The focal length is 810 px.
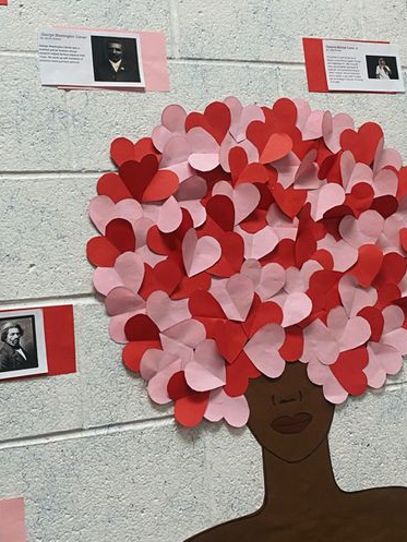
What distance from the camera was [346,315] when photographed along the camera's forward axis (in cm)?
167

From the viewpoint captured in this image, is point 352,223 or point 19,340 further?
point 352,223

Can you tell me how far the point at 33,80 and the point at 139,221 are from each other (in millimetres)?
327

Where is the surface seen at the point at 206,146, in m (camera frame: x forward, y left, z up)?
(1.58, -0.01, 0.25)

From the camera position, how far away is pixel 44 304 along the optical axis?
145cm

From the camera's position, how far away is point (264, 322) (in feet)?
5.21

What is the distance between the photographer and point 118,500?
147 cm

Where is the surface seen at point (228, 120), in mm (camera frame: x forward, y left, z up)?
(1604, -50, 303)

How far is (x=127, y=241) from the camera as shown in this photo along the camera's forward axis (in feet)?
4.92

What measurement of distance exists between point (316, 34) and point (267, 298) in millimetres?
590

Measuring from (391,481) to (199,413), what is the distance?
460 mm

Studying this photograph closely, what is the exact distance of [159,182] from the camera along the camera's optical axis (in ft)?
5.01

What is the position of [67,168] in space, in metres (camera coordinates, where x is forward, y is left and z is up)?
(1.48, 0.25, 0.19)

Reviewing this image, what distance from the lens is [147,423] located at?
1507 millimetres

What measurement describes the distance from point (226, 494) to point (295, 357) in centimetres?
29

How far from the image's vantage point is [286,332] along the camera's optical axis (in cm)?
161

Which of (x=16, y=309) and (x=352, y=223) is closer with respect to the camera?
(x=16, y=309)

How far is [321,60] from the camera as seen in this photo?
172 cm

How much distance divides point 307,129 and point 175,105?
0.30 metres

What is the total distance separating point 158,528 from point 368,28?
44.7 inches
